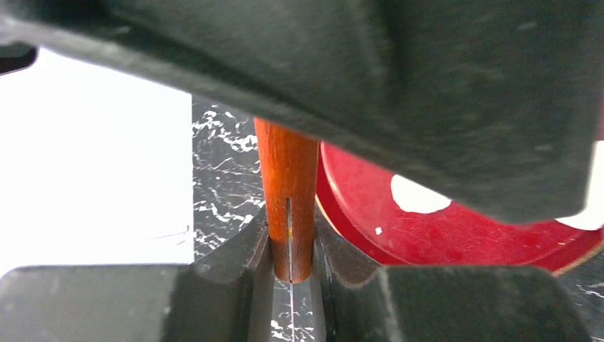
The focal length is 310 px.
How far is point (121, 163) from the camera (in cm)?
54.6
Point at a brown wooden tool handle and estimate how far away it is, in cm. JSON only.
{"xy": [288, 151], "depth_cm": 6.9}
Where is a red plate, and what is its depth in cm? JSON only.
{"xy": [451, 236], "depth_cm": 30.1}
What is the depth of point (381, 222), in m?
0.349
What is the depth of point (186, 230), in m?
0.648
